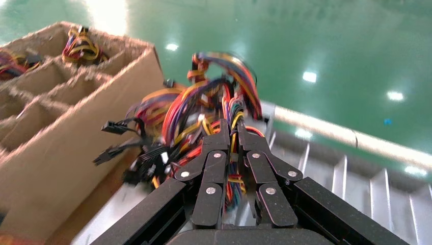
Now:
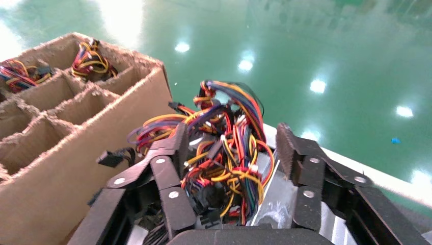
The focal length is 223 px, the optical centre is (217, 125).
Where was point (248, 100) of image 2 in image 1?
[241, 70]
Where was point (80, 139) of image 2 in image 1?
[75, 117]
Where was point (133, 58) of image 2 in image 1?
[124, 42]
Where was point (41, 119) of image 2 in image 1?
[34, 104]
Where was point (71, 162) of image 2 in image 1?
[68, 140]
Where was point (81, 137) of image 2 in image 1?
[76, 115]
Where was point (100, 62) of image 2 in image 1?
[90, 47]
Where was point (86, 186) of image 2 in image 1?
[84, 166]
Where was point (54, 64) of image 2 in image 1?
[44, 52]
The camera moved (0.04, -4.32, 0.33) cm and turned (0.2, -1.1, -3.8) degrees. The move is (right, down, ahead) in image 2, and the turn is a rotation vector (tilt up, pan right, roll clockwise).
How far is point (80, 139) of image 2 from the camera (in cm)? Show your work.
Match in image 1: (75, 117)
Lens distortion: small
Corrected for the turn = (75, 117) rotated by (-0.2, 1.1, 3.8) degrees = (82, 109)
Disparity in y = 109 - 139 = -30 px
Pixels from centre = 109 - 125 = -16 px
Depth = (focal length · move down - pixels from centre · move ahead) / disparity = (223 · (-4.32) - (-16) · 0.33) / (-30) = (-963.36 - (-5.28)) / (-30) = -958.08 / (-30) = 31.9 cm
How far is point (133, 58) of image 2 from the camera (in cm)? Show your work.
Match in image 1: (124, 42)
Lens distortion: small
Corrected for the turn = (124, 42) rotated by (-0.2, 1.1, 3.8) degrees = (135, 38)
Disparity in y = 38 - 58 = -20 px
Pixels from centre = 38 - 125 = -87 px
Depth = (focal length · move down - pixels from centre · move ahead) / disparity = (223 · (-4.32) - (-87) · 0.33) / (-20) = (-963.36 - (-28.71)) / (-20) = -934.65 / (-20) = 46.7 cm
